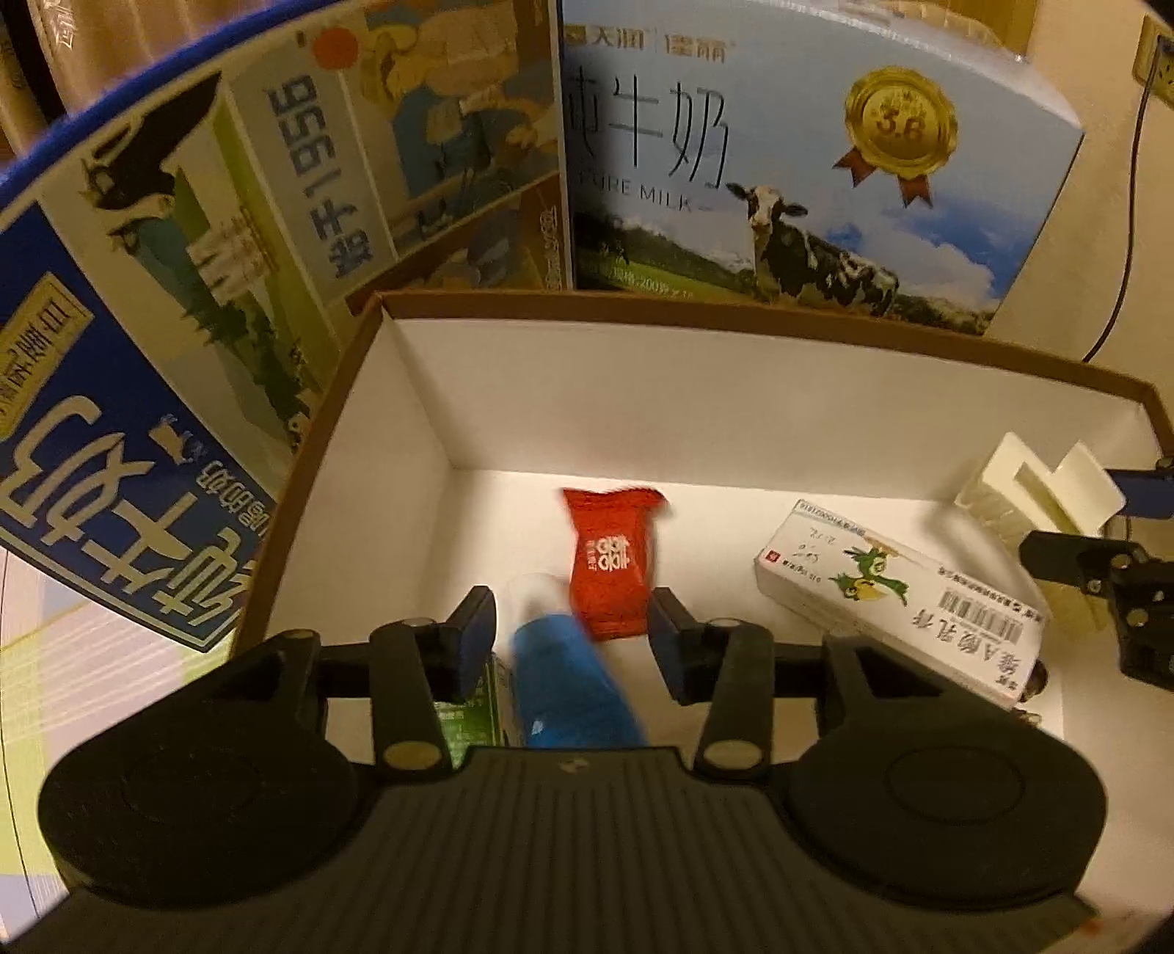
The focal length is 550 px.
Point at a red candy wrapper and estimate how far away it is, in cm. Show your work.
Location: (613, 555)
Opposite edges: (614, 491), (617, 637)
Size in pixels = √((617 - 614)² + (637 - 491)²) = 146 px
Physical size ≈ 6.1 cm
Depth = focal length × physical size / size in pixels = 550 × 6.1 / 146 = 23.0 cm
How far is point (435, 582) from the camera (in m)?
0.241
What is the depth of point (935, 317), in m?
0.208
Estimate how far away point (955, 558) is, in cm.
22.9
